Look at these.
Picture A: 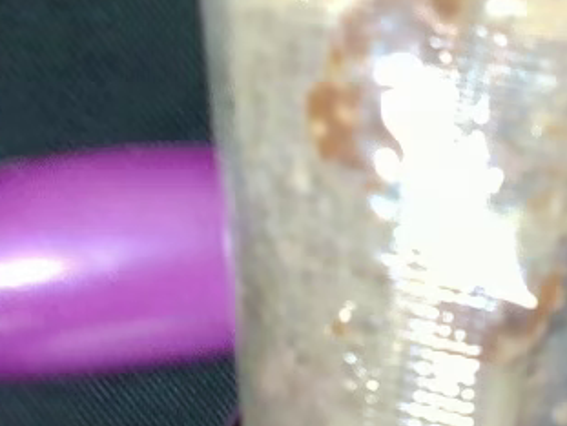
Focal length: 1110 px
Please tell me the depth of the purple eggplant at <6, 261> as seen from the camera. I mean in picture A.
24.6cm
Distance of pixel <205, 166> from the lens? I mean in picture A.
24.7cm
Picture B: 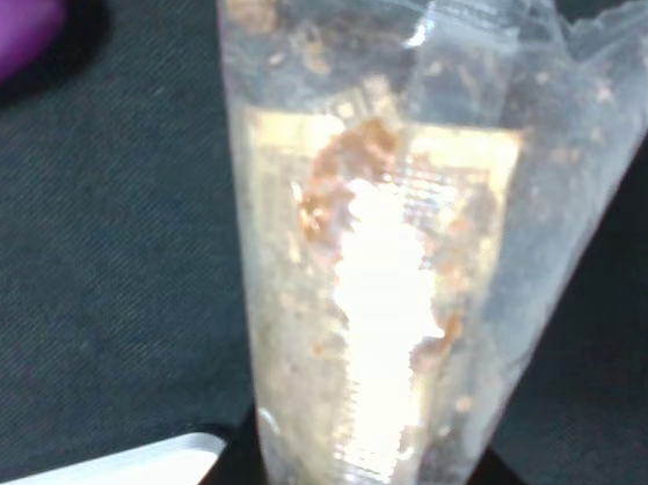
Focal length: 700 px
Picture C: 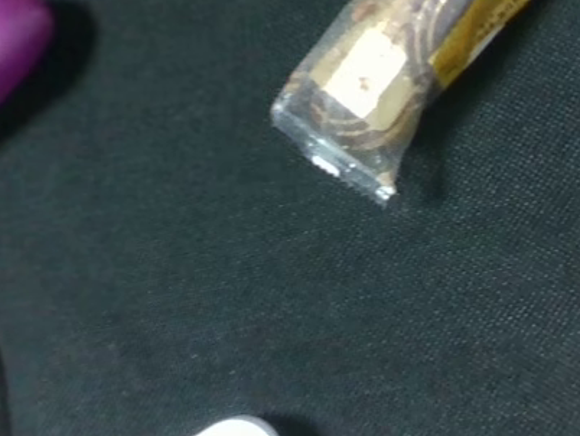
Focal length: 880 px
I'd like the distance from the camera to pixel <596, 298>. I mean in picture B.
26.9cm
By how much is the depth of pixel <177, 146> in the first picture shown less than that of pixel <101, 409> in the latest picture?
7.7cm
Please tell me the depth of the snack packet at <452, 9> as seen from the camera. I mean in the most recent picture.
27.3cm
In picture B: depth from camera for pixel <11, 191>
25.4cm
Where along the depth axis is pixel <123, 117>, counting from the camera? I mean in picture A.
27.8cm
